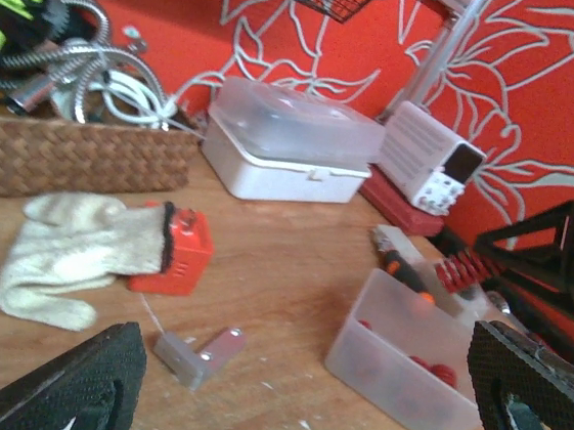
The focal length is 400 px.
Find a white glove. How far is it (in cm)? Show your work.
Pixel: (79, 239)
Edges: (11, 249), (147, 273)
Size in the image = √((147 - 11)² + (273 - 249)²) = 138 px
Real size ≈ 11.4 cm
Distance from the camera = focal length · real size / size in the image = 400 · 11.4 / 138 = 33.0 cm
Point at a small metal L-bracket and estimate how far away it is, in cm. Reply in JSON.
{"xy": [192, 367], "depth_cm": 30.0}
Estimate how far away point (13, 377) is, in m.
0.26
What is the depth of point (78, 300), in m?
0.32
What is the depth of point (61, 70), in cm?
39.0
